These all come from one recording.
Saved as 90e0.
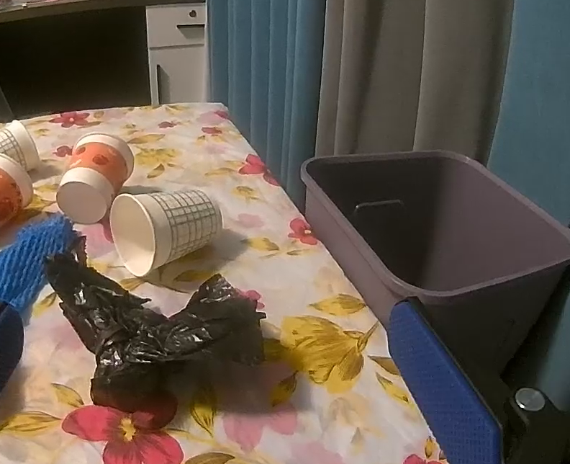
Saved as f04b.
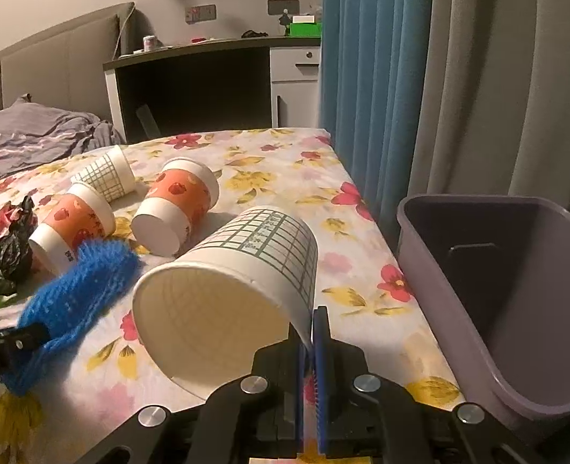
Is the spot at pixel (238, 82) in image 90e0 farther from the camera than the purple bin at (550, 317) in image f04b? yes
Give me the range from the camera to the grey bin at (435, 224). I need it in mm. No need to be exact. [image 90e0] 561
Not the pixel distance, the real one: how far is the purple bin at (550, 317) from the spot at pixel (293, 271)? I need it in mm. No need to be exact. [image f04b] 376
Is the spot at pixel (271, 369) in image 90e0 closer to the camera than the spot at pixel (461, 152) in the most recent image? yes
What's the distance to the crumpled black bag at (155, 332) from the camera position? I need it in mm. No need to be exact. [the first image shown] 241
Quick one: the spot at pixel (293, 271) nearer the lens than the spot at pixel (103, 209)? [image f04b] yes
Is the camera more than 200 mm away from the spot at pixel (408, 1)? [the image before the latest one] yes
